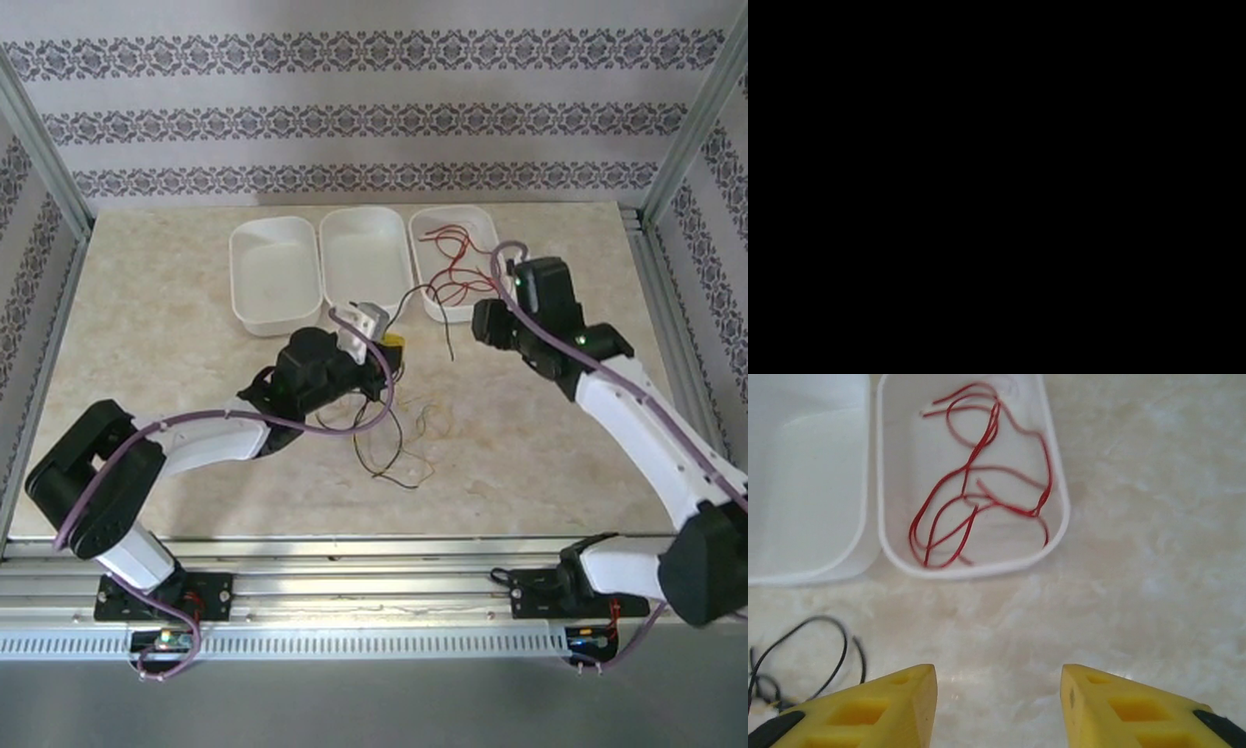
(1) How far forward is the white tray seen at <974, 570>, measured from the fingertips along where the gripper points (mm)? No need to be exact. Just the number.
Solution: 149
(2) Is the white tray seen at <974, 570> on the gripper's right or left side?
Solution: left
